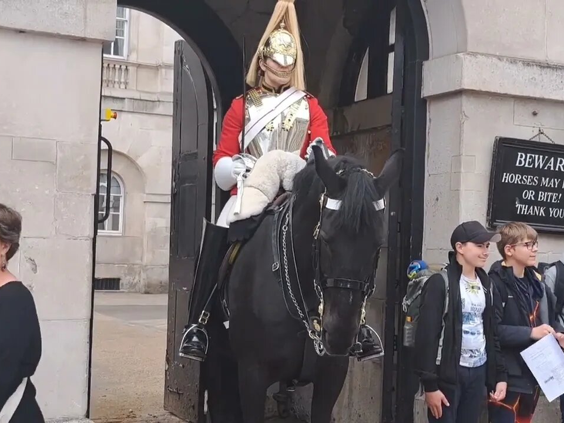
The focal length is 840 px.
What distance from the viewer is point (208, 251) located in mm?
4935

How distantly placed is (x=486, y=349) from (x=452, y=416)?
0.43 metres

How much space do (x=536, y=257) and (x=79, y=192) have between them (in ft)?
9.11

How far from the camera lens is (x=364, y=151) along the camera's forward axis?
7281 millimetres

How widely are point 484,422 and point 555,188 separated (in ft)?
5.67

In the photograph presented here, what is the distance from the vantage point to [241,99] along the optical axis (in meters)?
5.38

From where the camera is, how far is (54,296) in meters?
4.54

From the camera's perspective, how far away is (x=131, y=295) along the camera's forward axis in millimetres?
19762

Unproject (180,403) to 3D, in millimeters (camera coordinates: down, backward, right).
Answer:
(1635, -7151, -866)

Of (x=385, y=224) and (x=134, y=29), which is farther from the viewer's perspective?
(x=134, y=29)

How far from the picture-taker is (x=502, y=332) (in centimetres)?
494

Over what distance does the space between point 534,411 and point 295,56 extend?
117 inches

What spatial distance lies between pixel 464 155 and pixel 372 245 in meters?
2.20

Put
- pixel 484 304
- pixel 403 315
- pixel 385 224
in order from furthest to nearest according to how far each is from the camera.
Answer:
pixel 403 315, pixel 484 304, pixel 385 224

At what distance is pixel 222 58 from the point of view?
25.5 ft

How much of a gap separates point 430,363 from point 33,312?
239cm

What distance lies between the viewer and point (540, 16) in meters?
6.08

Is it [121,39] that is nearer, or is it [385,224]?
[385,224]

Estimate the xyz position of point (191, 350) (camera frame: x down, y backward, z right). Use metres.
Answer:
(0.81, -4.89, -0.53)

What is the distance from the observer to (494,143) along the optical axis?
5.83 m

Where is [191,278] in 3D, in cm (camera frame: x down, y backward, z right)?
(55, -689, -74)

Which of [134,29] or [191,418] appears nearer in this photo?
[191,418]

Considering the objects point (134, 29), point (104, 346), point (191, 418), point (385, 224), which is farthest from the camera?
point (134, 29)
